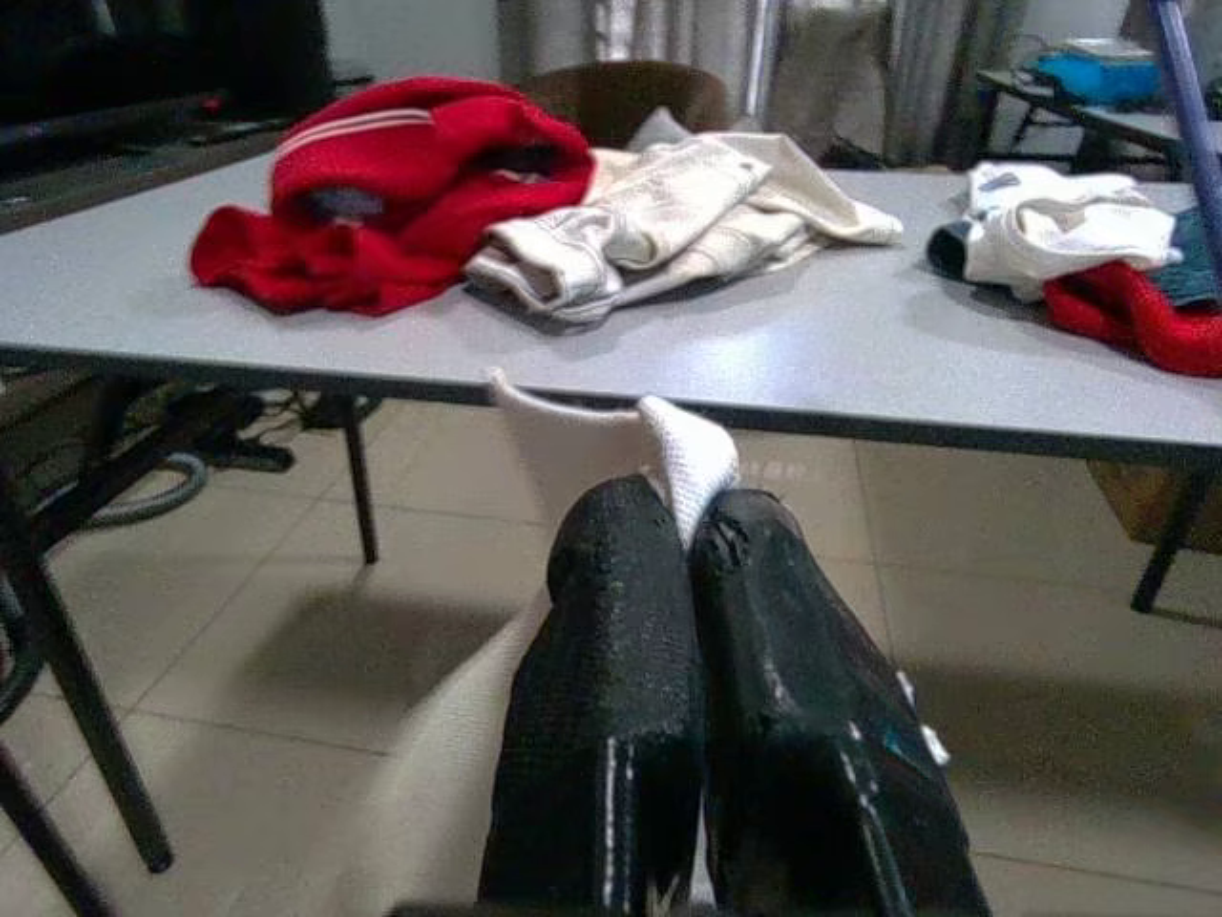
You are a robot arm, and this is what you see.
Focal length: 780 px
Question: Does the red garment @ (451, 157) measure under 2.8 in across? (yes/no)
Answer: no

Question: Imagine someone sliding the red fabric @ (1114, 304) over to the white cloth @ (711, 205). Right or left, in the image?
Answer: left

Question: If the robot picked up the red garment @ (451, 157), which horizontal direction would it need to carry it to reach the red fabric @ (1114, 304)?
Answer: right

